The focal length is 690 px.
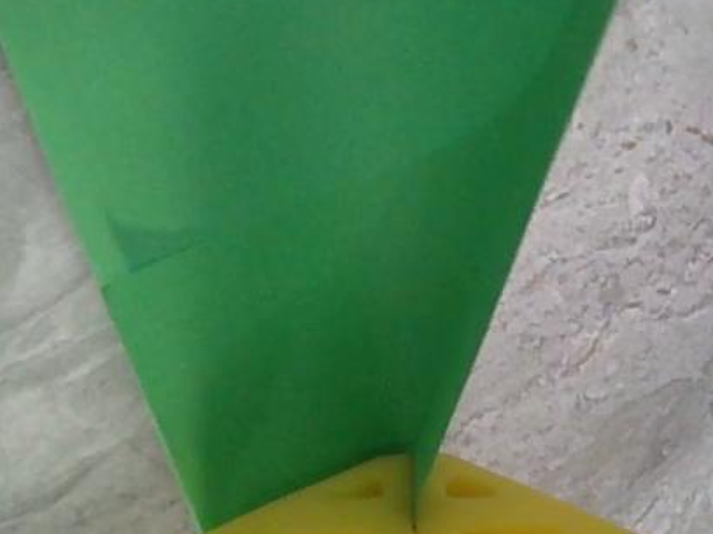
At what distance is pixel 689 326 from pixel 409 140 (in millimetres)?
66

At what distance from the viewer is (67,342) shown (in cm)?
8.1

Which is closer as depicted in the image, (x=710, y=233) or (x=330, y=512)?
(x=330, y=512)

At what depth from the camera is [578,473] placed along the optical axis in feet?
0.37

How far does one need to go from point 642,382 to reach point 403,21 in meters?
0.07

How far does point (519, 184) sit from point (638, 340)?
39 mm

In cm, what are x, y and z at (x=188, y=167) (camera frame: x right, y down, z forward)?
(-2.0, -1.2, 8.1)

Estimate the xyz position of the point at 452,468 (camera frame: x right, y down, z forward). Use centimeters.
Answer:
(1.2, 2.5, 8.5)

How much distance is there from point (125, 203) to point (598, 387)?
0.258 feet

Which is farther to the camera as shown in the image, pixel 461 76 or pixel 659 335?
pixel 659 335

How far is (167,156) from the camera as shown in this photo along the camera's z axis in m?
0.08

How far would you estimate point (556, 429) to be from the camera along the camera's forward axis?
109 millimetres

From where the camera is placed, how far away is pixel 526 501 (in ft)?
0.25

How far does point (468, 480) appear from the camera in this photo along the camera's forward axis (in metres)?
0.08

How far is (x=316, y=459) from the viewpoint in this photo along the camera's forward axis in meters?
0.09

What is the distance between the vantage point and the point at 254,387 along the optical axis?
8.6 centimetres

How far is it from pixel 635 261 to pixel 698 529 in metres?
0.05

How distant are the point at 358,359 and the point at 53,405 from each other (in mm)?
36

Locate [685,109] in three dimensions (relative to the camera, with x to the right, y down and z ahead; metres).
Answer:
(0.057, -0.027, 0.114)

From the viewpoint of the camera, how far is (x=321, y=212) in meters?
0.09

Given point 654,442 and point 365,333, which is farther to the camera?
point 654,442
